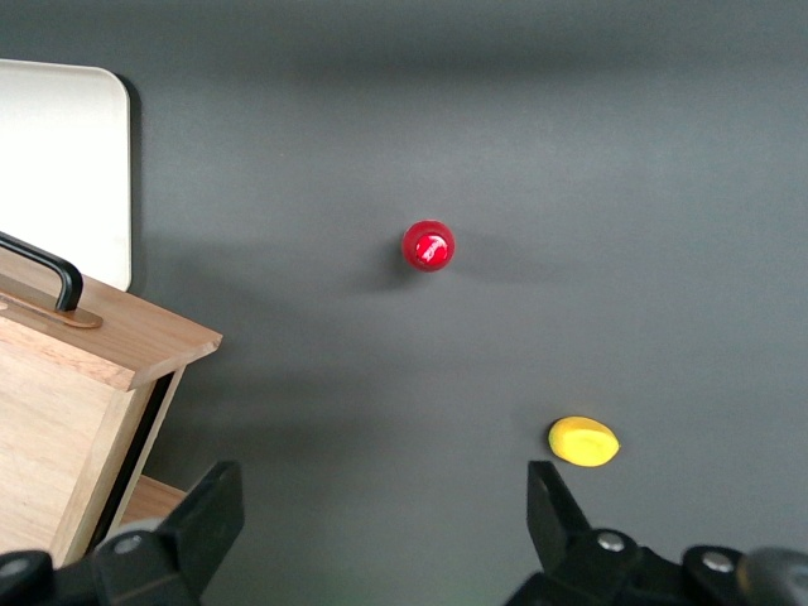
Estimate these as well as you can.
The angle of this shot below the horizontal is 81°.
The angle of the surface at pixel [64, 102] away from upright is 89°.
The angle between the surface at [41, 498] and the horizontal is 8°.
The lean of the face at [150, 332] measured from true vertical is 2°.
